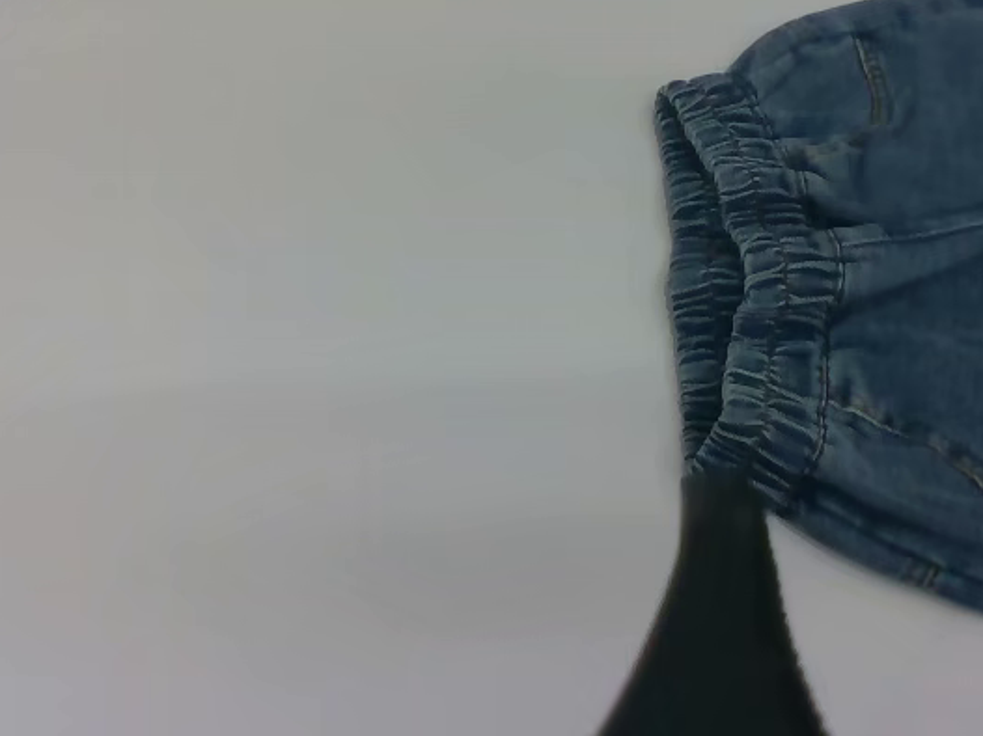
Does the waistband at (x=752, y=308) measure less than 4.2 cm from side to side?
No
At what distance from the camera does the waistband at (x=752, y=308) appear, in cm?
~49.5 cm
